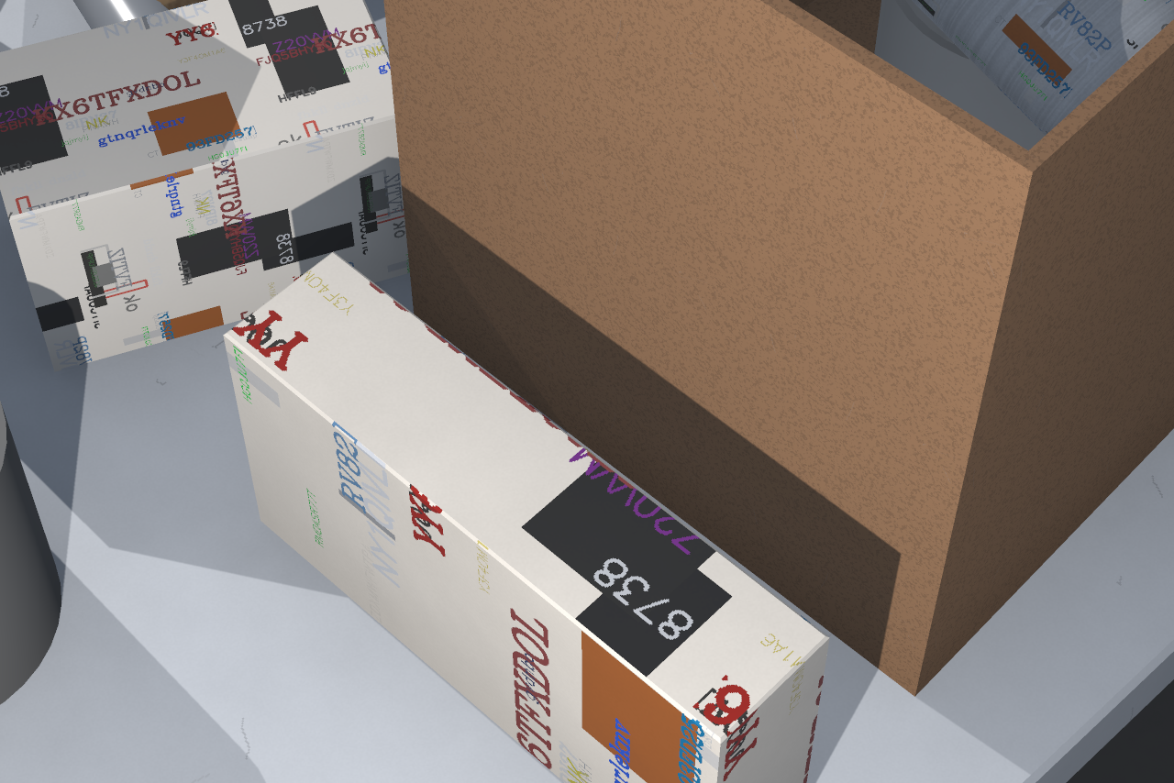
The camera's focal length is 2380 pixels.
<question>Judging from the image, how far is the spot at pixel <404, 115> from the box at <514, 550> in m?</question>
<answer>Approximately 0.147 meters.</answer>
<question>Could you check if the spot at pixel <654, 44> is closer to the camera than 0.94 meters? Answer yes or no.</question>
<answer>Yes.</answer>
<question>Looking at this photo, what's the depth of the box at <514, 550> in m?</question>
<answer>Approximately 0.589 meters.</answer>
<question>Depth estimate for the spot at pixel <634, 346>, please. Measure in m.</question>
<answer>Approximately 0.658 meters.</answer>
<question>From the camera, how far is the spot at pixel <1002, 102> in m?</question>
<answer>Approximately 0.709 meters.</answer>
